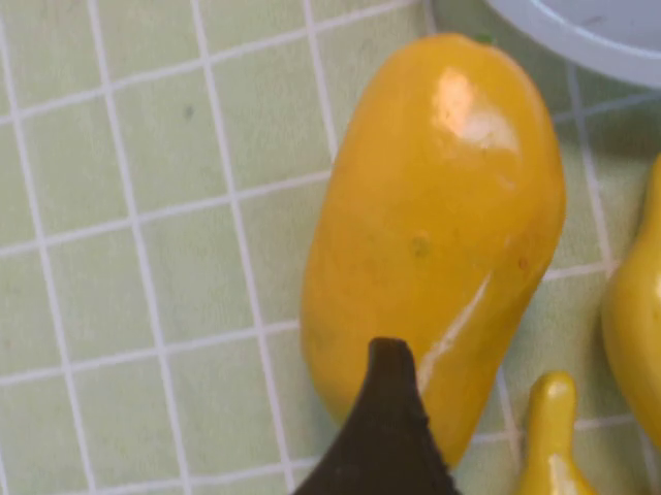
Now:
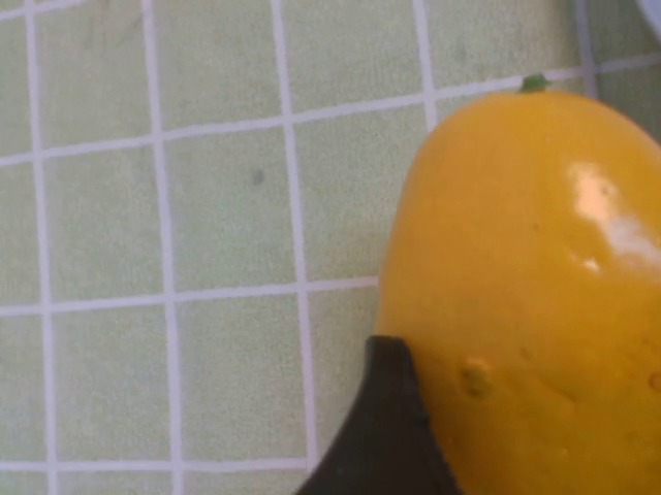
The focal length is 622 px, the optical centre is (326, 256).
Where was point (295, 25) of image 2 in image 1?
out of view
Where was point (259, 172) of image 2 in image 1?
[189, 108]
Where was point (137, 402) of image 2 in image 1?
[122, 304]
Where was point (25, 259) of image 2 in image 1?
[18, 203]
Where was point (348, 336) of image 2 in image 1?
[274, 231]
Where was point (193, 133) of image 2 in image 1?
[133, 82]
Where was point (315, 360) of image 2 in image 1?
[251, 253]
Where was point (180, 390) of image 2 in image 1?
[152, 290]
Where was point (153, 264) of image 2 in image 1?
[117, 194]
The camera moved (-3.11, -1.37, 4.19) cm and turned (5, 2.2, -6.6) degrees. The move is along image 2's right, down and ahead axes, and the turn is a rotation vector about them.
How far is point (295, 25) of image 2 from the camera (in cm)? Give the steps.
In image 1: out of view, so can't triangulate
Estimated depth ≈ 16.9 cm
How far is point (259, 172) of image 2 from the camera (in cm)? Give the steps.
In image 1: (189, 108)
Lens distortion: small
Without the rotation = (189, 108) rotated by (-5, -2.2, 6.6) degrees = (181, 147)
Disparity in x = 181 - 259 = -78 px
Pixels from centre = 181 - 326 = -145 px
Depth = (focal length · move right - pixels from centre · move ahead) / disparity = (622 · (-3.11) - (-145) · 4.19) / (-78) = (-1934.42 - (-607.55)) / (-78) = -1326.87 / (-78) = 17.0 cm
